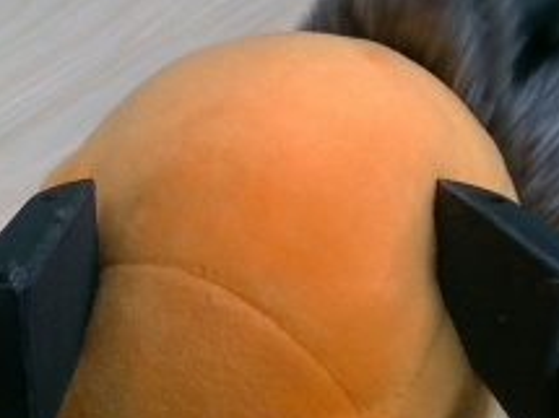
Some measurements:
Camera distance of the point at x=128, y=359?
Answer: 8.5 centimeters.
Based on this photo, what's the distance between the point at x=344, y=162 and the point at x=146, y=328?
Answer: 4.1 centimeters.
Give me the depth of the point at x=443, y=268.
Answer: 9.7 centimeters.
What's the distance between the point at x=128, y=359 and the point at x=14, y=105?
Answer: 19.9 centimeters.
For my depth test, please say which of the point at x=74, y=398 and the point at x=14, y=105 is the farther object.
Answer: The point at x=14, y=105.
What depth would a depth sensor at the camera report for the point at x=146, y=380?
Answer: 8.4 centimeters.
